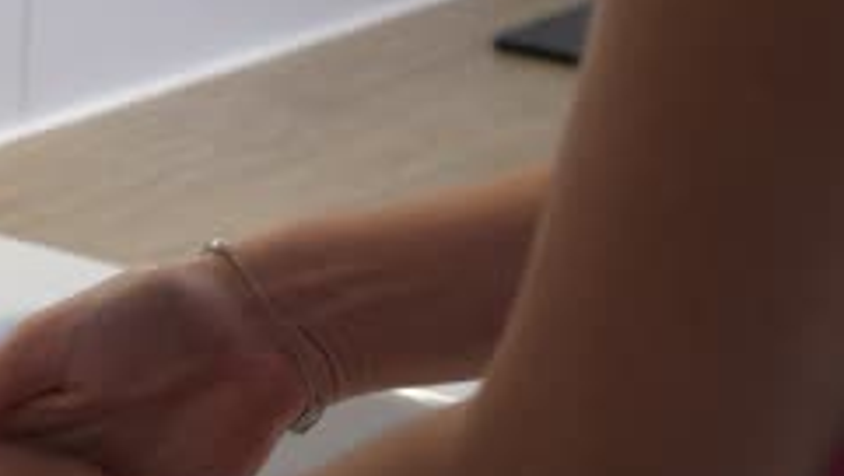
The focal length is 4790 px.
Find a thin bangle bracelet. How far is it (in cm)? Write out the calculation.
Pixel: (281, 337)
Edge pixels: (222, 239), (320, 418)
Size in pixels = sqrt((320 - 222)^2 + (418 - 239)^2) = 204 px
Real size ≈ 6.1 cm
Depth = focal length * real size / size in pixels = 4790 * 6.1 / 204 = 143.2 cm
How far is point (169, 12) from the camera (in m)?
2.033
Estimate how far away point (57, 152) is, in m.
1.949
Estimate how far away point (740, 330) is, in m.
1.088
